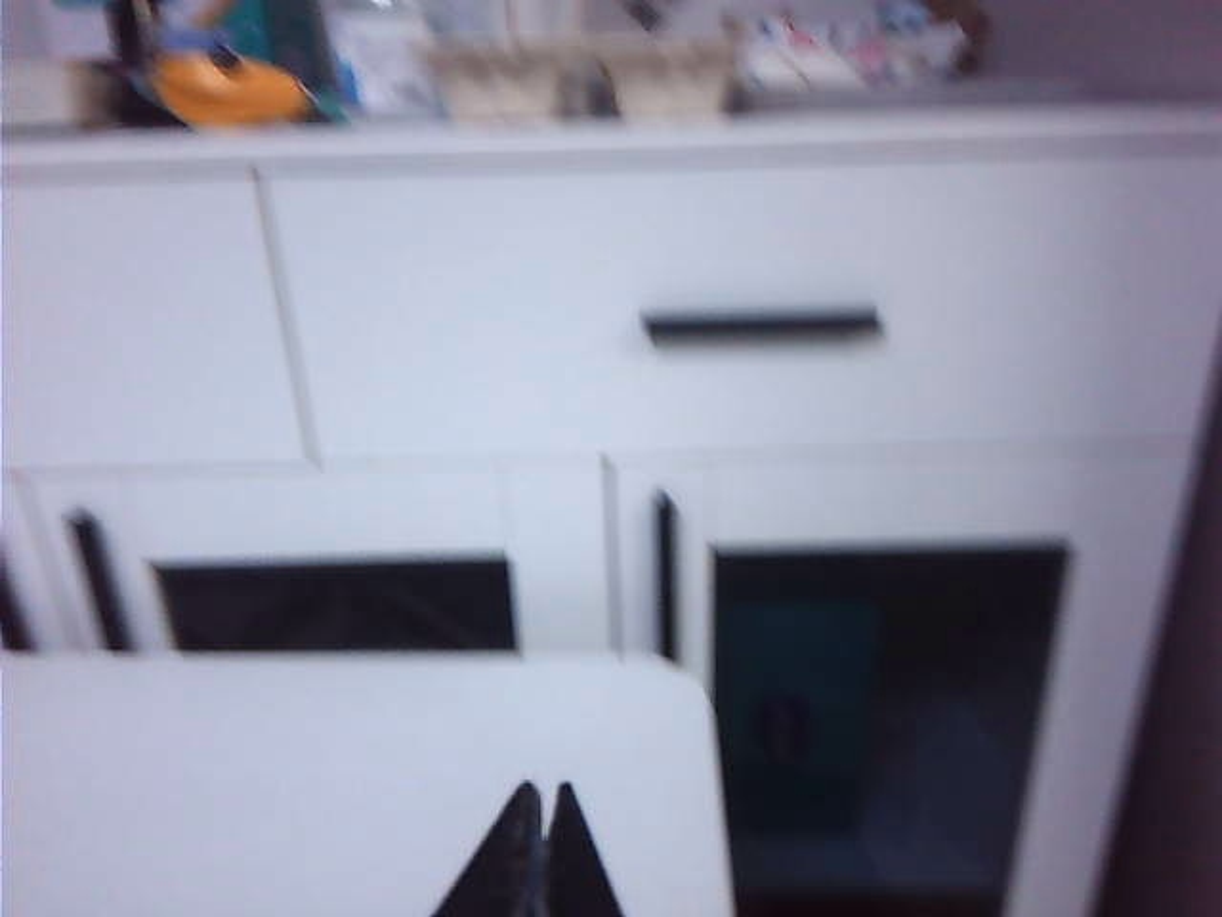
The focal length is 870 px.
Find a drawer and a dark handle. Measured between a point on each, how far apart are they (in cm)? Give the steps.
Drawer: pixel (1041, 295), depth ≈ 54.8 cm
Dark handle: pixel (837, 323), depth ≈ 54.4 cm
Difference in the image plane ≈ 13.0 cm
Depth difference = 54.8 − 54.4 = 0.4 cm
Total distance = √(difference in the image plane² + depth difference²) = √(13.0² + 0.4²) = 13.0 cm
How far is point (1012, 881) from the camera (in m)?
0.731
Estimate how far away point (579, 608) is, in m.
0.632
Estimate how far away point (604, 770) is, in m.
0.482
